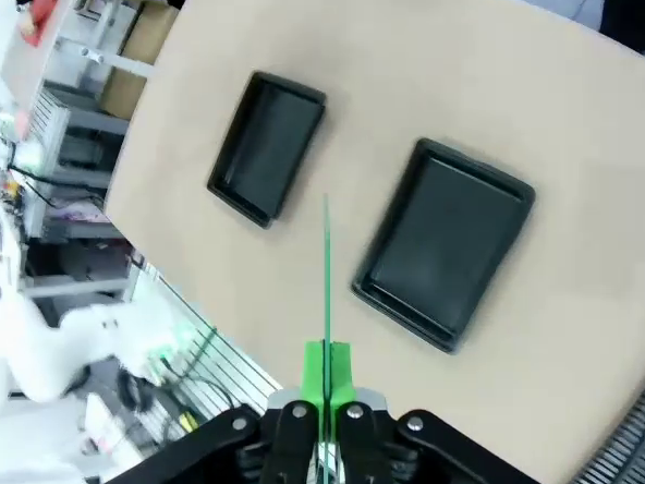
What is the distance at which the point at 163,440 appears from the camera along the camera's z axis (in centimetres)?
86.0

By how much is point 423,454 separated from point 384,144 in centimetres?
40.4

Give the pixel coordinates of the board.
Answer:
(327,271)

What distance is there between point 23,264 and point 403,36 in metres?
1.808

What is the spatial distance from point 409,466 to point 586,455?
1.270 feet

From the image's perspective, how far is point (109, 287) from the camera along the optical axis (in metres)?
2.029

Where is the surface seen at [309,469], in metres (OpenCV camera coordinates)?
(-0.003, 0.055, 0.083)

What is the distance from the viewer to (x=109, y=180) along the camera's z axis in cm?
169.5

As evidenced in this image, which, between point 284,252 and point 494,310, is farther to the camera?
point 284,252

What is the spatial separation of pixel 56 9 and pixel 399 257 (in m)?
1.693

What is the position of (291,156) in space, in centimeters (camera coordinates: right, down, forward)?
(-4.2, -11.5, 51.5)

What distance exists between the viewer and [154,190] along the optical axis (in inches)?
26.49

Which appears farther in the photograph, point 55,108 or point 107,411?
point 55,108

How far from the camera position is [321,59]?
1.636 feet

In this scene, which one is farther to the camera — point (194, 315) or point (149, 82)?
point (194, 315)

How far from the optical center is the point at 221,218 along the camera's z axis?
0.582 metres

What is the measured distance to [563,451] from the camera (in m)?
0.329

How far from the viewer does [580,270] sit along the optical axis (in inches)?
13.33
